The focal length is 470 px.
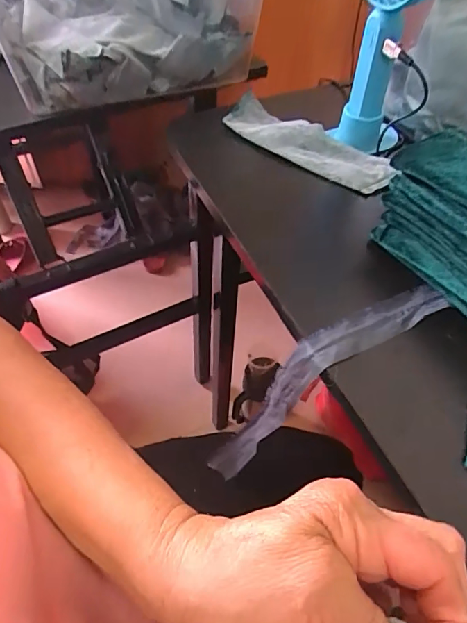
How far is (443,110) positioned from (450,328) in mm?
274

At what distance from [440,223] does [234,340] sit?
24.96 inches

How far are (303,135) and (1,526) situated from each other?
43.0cm

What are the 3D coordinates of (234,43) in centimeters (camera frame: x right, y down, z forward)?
(0.0, -29.1, 54.3)

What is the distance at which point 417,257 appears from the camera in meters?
0.37

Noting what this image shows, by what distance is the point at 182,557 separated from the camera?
182 mm

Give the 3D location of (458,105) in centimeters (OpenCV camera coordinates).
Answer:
(22.5, -20.3, 49.8)

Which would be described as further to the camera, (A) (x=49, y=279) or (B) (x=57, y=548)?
(A) (x=49, y=279)

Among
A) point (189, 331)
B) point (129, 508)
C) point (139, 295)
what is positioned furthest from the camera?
point (139, 295)

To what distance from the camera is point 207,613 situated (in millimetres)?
166

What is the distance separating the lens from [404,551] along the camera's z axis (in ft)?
0.58

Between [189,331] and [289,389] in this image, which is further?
[189,331]

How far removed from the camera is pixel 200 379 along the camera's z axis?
1148 millimetres

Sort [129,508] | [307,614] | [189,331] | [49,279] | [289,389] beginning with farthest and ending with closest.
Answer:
[189,331], [49,279], [289,389], [129,508], [307,614]

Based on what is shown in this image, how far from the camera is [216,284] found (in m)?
0.92

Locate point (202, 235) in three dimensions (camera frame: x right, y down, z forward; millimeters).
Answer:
(-54, -124, 798)

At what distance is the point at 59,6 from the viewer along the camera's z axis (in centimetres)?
59.0

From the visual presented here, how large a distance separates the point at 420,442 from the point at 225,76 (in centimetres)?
47.2

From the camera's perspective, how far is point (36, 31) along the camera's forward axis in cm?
53.0

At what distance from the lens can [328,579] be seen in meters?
0.16

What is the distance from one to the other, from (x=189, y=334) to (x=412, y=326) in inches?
26.71

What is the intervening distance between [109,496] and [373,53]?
0.42 meters

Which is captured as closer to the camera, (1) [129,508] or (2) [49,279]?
(1) [129,508]
